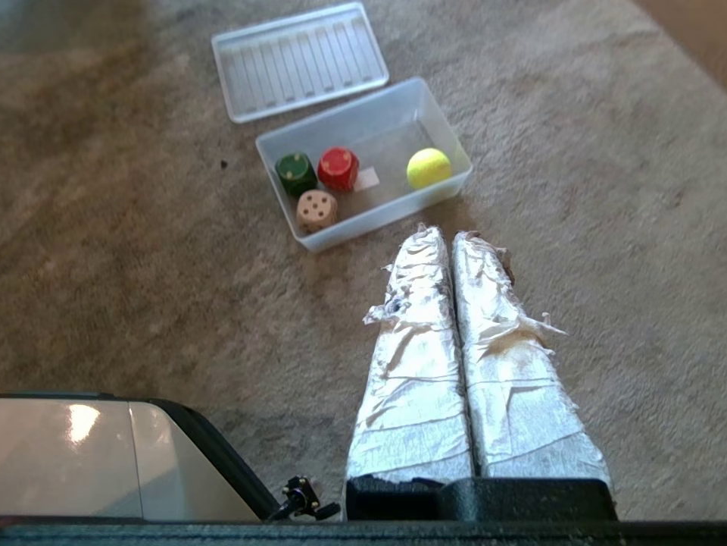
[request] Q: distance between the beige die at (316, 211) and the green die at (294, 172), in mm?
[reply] 70 millimetres.
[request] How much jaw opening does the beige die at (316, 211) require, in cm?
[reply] 5.7 centimetres.
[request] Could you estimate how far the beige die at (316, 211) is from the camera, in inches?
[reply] 27.1 inches.
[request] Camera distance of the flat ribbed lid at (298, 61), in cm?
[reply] 83.5 centimetres.
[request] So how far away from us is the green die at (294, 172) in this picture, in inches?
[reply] 27.8 inches.
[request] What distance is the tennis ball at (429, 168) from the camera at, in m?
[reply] 0.708 metres.
